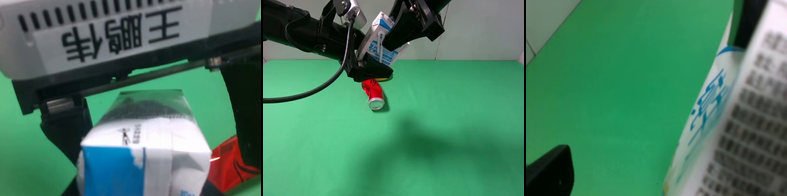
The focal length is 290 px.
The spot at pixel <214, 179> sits 37.0 centimeters from the camera.
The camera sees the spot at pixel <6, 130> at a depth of 39.9 centimeters.
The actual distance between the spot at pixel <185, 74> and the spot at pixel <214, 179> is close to 15.7 centimeters.
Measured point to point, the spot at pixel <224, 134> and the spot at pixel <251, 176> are 6.6 centimeters apart.
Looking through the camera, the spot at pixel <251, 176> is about 38.0 centimeters away.
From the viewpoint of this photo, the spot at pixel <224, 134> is 41.7 centimeters away.
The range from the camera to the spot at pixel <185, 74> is 44.1 centimeters.
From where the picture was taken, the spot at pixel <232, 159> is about 37.6 centimeters away.
